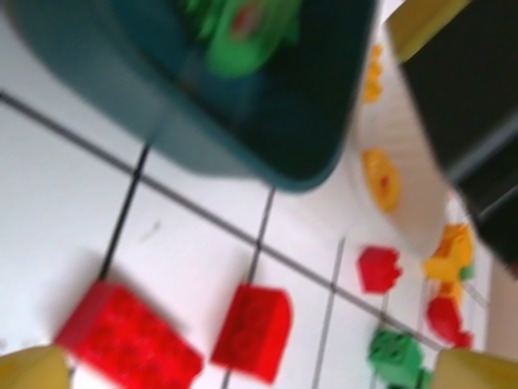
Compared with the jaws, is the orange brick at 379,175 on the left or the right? right
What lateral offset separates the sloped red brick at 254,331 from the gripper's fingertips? right 0.004 m
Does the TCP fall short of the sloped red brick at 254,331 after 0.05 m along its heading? yep
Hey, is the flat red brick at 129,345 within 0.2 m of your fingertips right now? yep
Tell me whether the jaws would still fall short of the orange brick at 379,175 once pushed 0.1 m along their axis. yep
